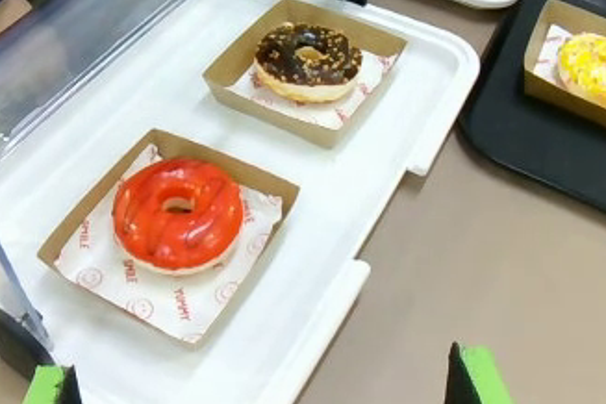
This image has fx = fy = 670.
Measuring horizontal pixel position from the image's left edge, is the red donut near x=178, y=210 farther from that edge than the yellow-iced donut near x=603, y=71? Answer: no
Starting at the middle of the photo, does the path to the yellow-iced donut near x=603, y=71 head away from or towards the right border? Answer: towards
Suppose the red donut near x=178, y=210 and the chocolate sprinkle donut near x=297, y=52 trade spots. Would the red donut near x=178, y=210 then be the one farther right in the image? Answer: yes
